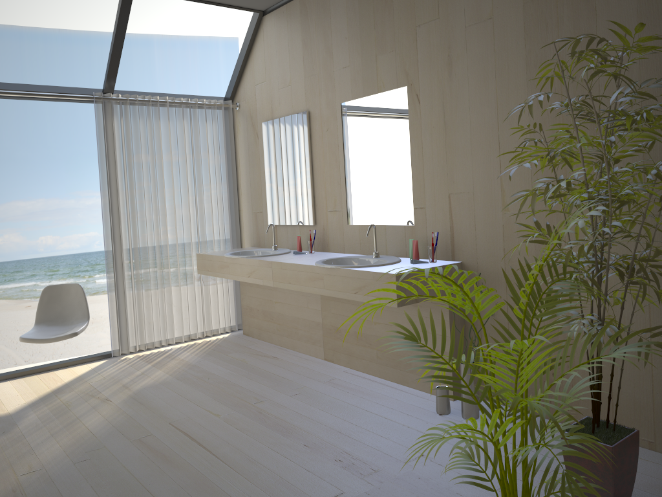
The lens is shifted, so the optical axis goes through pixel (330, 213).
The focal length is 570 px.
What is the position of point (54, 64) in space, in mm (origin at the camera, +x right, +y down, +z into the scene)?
(-6561, -3551, 13586)

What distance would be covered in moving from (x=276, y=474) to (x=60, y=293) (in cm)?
243

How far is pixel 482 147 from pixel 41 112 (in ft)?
42.7

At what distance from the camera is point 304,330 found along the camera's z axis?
436 centimetres

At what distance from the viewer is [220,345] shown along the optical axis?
4801mm

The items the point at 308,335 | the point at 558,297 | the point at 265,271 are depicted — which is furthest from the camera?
the point at 308,335

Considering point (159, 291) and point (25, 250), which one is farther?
point (25, 250)

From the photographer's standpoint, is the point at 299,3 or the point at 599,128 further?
the point at 299,3

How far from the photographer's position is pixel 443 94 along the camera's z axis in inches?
130

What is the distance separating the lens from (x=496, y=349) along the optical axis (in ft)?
10.3

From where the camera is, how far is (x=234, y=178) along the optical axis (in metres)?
5.16

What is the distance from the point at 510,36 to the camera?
2.94 m

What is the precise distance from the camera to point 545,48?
2.79 meters

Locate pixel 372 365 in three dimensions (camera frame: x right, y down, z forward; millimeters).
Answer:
(274, 996, 3757)

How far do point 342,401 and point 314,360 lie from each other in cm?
88

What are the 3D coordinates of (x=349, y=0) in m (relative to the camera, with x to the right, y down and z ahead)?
(0.13, -1.46, 3.91)

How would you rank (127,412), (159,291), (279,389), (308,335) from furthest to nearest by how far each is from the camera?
1. (159,291)
2. (308,335)
3. (279,389)
4. (127,412)

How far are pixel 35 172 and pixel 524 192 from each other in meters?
13.7

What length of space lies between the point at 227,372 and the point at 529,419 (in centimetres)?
273

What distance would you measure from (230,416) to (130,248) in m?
1.97

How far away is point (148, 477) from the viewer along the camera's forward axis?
253 cm

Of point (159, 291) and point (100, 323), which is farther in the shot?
point (100, 323)

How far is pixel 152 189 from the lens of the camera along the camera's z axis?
4750mm
